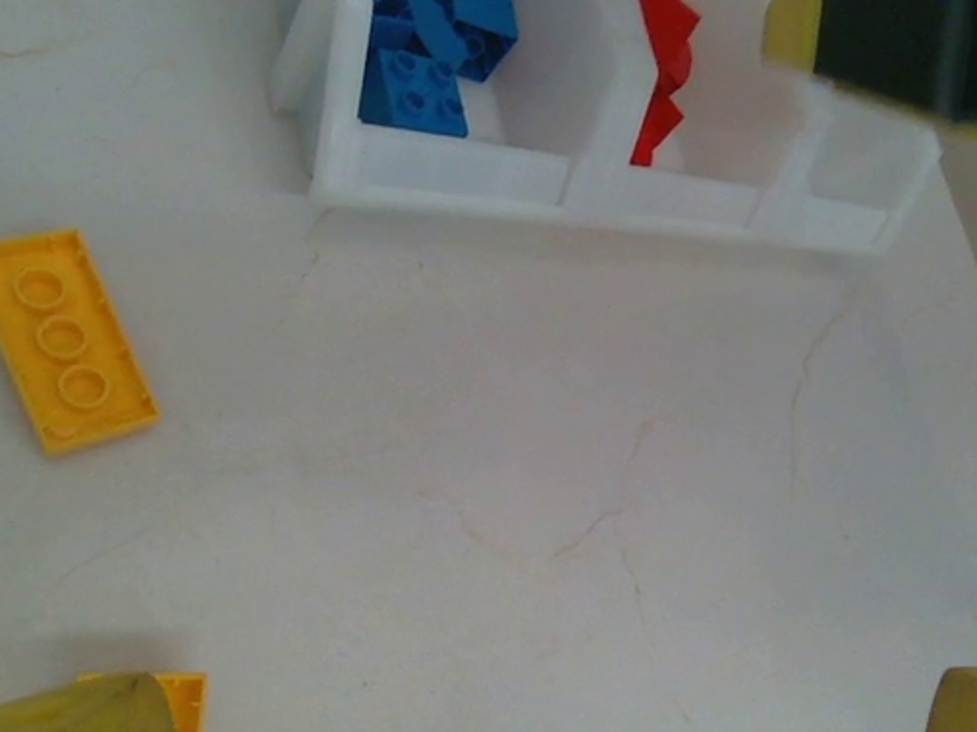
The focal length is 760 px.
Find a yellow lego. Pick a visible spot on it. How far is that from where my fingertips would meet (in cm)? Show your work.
Where the fingertips would meet: pixel (548, 710), depth ≈ 9.4 cm
Yellow lego: pixel (82, 385), depth ≈ 22.2 cm
Forward = object depth - fingertip depth = 22.2 - 9.4 = 12.8 cm
Right of the fingertips ≈ -13.6 cm
Down from the fingertips ≈ -4.7 cm
Distance = sqrt(forward^2 + right^2 + down^2) = sqrt(12.8^2 + (-13.6)^2 + (-4.7)^2) = 19.3 cm
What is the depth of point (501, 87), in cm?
35.2
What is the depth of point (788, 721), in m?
0.356
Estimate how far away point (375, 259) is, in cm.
30.0
